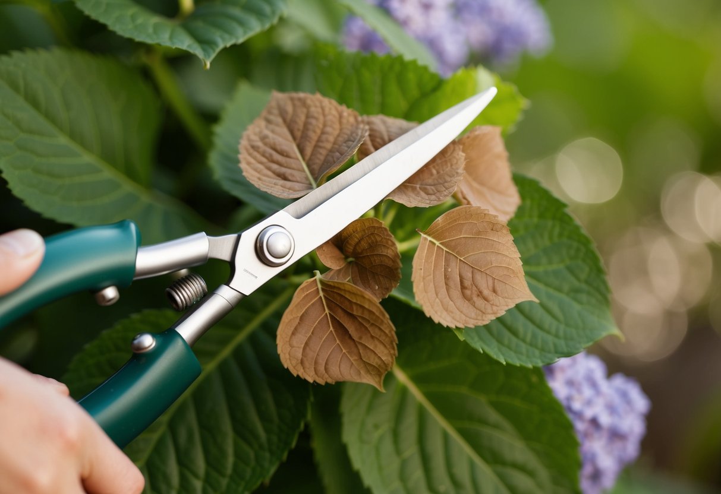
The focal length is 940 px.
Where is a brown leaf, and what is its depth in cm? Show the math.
Pixel: (299, 142)
Endpoints: (243, 170), (357, 114)
Size in pixels = √((357 − 243)² + (170 − 114)²) = 127 px
Physical size ≈ 4.6 cm
Distance = focal length × physical size ÷ size in pixels = 940 × 4.6 ÷ 127 = 34.0 cm
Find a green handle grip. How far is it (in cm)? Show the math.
Pixel: (143, 388)
Endpoints: (100, 426), (188, 346)
Size in pixels = √((188 − 100)² + (426 − 346)²) = 119 px
Physical size ≈ 3.8 cm
Distance = focal length × physical size ÷ size in pixels = 940 × 3.8 ÷ 119 = 30.0 cm
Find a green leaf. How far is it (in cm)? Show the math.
Pixel: (409, 88)
Endpoints: (315, 72), (525, 107)
Size in pixels = √((525 − 315)² + (107 − 72)²) = 213 px
Physical size ≈ 8.9 cm
Distance = focal length × physical size ÷ size in pixels = 940 × 8.9 ÷ 213 = 39.3 cm
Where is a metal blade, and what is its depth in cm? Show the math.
Pixel: (351, 193)
Endpoints: (227, 284), (496, 91)
Size in pixels = √((496 − 227)² + (284 − 91)²) = 331 px
Physical size ≈ 11.8 cm
Distance = focal length × physical size ÷ size in pixels = 940 × 11.8 ÷ 331 = 33.5 cm
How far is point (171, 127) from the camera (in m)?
0.487
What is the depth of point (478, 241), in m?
0.314
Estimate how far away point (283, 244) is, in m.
0.324
